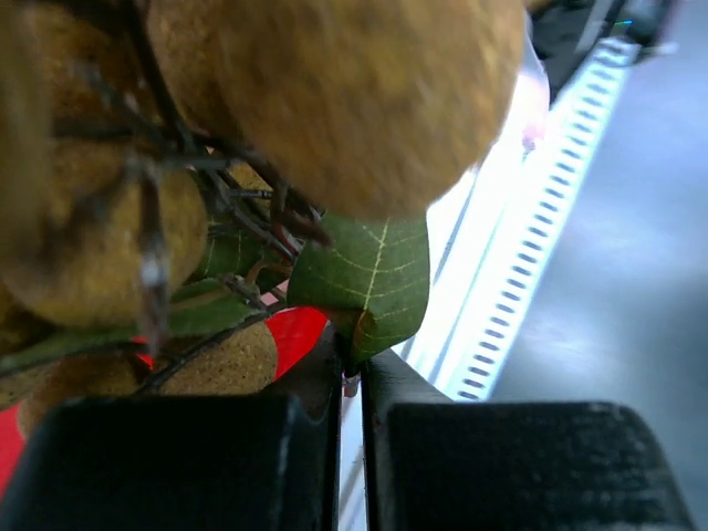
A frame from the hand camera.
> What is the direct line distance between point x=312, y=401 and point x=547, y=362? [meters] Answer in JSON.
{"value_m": 0.343}
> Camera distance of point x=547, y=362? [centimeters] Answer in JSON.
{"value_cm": 36.3}
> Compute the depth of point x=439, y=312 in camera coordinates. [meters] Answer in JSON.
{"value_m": 0.339}
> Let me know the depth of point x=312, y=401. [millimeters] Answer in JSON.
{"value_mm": 73}
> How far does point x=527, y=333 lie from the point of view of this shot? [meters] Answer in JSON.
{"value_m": 0.356}
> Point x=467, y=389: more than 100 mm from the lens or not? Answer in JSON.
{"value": true}
